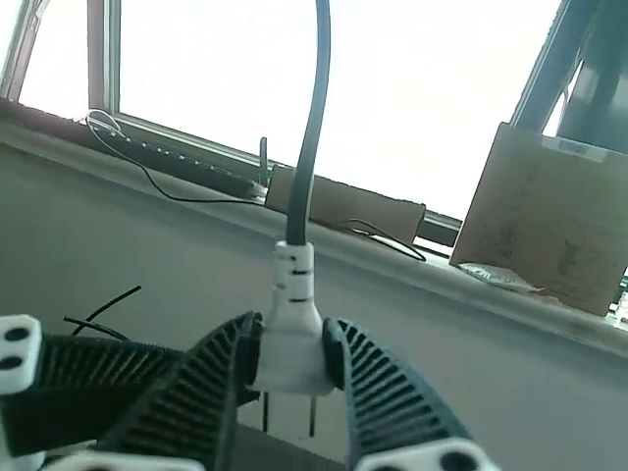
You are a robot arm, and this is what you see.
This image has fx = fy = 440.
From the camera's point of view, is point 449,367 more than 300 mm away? Yes
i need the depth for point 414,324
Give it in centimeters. 51.8 cm
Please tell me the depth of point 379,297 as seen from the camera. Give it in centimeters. 52.5 cm
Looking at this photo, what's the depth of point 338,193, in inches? 23.0 in
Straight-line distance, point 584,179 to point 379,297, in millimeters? 295 mm
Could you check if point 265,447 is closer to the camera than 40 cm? No
